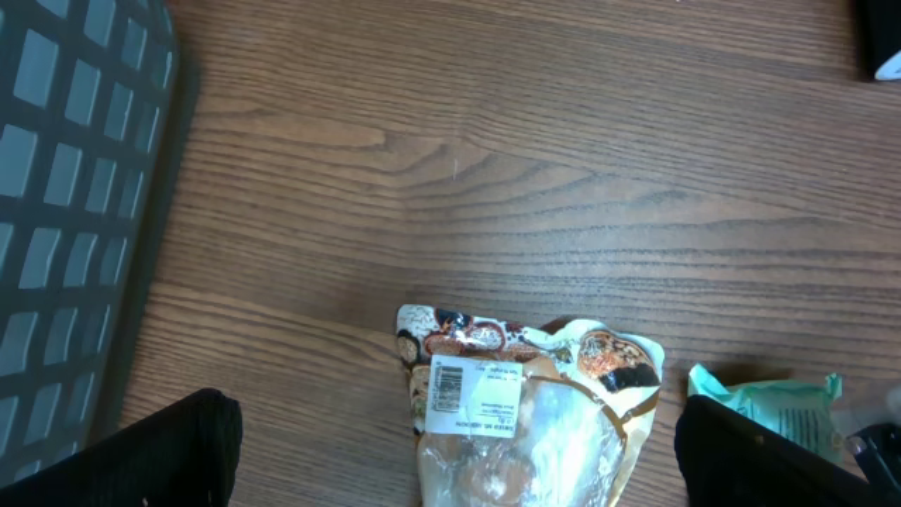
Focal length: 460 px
Q1. How much more forward travel do the fingers need to be level with the mint-green packet at pixel [783, 403]? Measure in centimetres.
A1. 10.2 cm.

Q2. How far ahead of your fingertips is the white label at pixel [473, 385], counting only the way the gripper faces? Measure in centimetres.
A2. 11.5 cm.

Q3. Would you say the mint-green packet at pixel [783, 403] is left or right of the gripper?
A3. Right.

Q4. Find the left/right offset of the white label at pixel [473, 385] relative to the tips of the gripper. Measure in centimetres.
A4. Right: 1.1 cm.

